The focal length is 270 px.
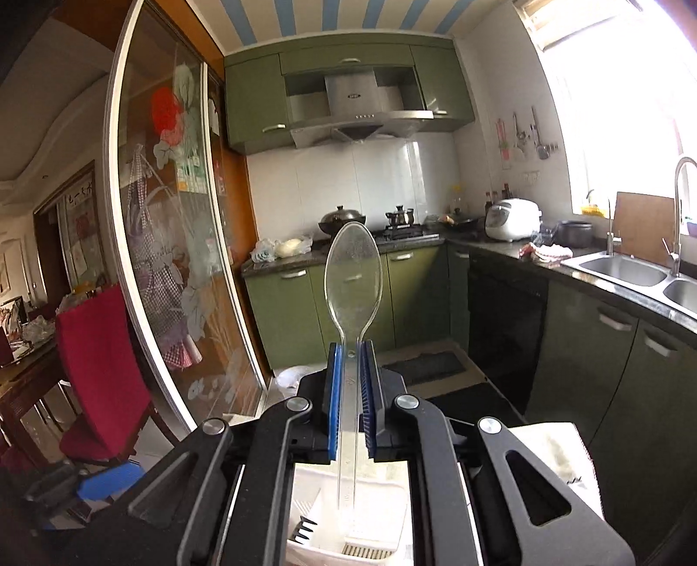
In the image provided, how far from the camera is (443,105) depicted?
1.48 meters

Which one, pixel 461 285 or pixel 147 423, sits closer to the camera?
pixel 147 423

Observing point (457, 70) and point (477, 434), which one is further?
point (457, 70)

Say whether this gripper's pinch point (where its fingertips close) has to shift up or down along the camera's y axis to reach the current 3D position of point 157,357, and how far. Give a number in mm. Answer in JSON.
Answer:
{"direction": "down", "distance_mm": 171}

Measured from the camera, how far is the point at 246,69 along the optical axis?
4.261 feet

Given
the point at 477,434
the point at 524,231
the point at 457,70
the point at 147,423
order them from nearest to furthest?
1. the point at 477,434
2. the point at 147,423
3. the point at 524,231
4. the point at 457,70

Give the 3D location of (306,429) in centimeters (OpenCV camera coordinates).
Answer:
(-1.2, 4.4, 7.4)

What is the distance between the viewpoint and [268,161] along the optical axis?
1873mm

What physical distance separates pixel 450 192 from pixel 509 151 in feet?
2.31

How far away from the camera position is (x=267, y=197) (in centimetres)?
194.9

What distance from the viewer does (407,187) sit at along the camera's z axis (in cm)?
201.1

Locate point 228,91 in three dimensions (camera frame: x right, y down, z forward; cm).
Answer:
(-79.8, -134.0, 133.8)

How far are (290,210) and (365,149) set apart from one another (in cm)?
75.5

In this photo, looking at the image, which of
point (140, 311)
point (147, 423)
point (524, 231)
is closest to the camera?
point (140, 311)

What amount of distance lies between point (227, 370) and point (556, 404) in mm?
1432

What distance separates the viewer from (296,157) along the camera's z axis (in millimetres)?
1884

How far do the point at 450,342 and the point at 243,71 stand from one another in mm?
2427

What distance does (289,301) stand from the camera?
1611 mm

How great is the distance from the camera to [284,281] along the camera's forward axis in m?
1.57

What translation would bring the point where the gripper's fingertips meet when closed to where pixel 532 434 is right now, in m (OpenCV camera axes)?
(0.274, 0.180, 0.150)

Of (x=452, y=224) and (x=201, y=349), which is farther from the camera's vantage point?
(x=452, y=224)

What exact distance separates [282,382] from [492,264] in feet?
4.14

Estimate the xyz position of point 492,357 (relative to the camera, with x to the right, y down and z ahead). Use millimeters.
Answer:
(767, 366, 1227)

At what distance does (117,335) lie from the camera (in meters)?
0.78

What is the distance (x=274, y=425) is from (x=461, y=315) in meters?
1.66

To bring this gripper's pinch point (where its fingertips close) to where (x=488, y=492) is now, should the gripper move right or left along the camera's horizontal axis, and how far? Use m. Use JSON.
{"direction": "right", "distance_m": 0.034}

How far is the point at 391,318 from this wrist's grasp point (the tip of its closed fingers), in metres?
1.61
